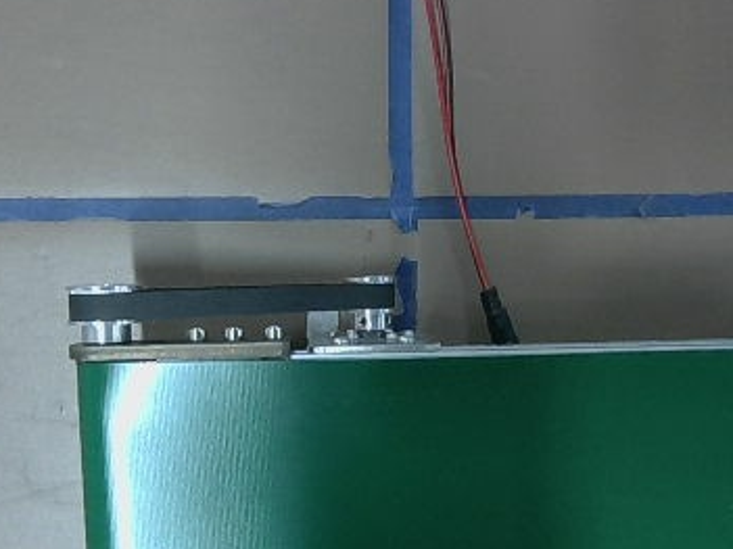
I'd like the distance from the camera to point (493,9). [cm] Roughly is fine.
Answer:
Approximately 42cm.
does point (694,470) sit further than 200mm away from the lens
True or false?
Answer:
true
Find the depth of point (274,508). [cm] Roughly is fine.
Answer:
Approximately 35cm.
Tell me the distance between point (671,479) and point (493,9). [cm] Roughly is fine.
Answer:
roughly 21cm
